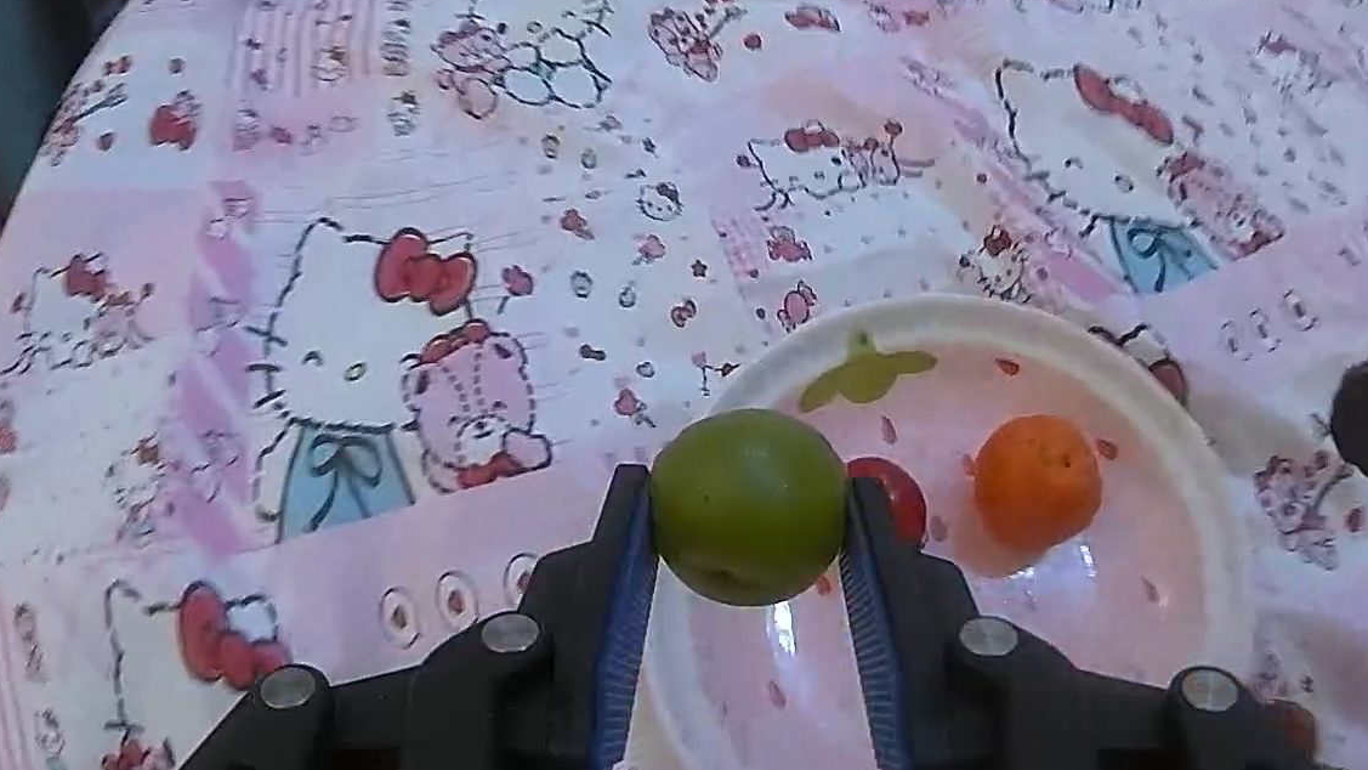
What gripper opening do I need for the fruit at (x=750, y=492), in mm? 29 mm
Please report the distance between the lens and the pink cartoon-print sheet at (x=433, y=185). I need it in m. 0.287 m
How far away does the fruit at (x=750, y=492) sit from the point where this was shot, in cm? 10.5 cm
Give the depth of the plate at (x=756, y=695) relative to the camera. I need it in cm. 19.7 cm
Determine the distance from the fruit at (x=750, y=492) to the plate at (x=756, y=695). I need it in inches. 5.0 in
